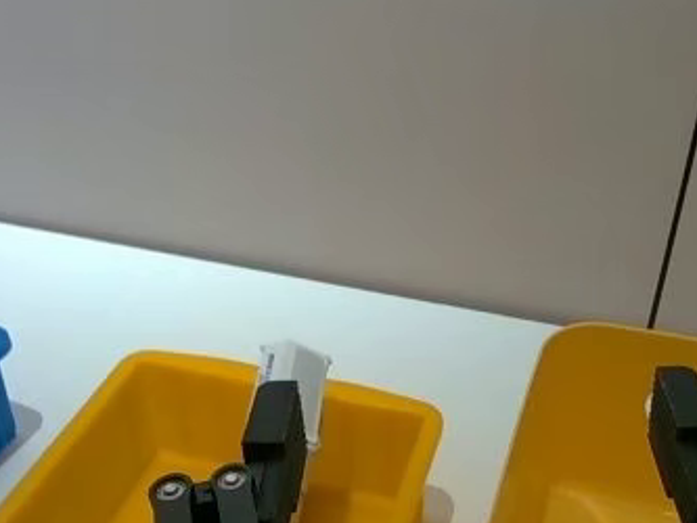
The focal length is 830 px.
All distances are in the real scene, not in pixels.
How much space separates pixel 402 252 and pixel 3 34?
31.5 centimetres

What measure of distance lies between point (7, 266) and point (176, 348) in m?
0.168

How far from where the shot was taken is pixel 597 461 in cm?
44.7

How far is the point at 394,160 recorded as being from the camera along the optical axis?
0.560 meters

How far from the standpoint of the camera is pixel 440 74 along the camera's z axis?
0.512m

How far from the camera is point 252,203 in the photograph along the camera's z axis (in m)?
0.620

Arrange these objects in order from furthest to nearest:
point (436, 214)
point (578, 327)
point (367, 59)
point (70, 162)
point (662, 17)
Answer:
point (70, 162) → point (436, 214) → point (367, 59) → point (662, 17) → point (578, 327)

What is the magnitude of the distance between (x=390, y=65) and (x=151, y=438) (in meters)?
0.264

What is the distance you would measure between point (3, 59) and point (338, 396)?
0.365 metres

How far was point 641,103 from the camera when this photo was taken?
1.578ft

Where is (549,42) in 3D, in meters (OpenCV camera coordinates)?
(0.119, -0.129, 0.477)

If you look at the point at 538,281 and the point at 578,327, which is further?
the point at 538,281

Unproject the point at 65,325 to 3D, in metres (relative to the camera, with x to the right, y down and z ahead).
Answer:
(-0.193, 0.044, 0.593)

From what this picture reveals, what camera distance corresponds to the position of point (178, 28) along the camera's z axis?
21.66 inches

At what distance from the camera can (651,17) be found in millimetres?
448

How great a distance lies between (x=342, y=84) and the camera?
1.764ft

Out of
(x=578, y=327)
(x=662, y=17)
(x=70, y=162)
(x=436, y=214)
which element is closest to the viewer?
(x=578, y=327)

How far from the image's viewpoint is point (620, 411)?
1.401 feet

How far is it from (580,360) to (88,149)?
40.5cm

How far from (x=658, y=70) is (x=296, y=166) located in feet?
0.830

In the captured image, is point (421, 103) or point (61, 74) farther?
point (61, 74)

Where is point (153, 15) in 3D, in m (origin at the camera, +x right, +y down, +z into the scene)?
(-0.124, -0.159, 0.551)
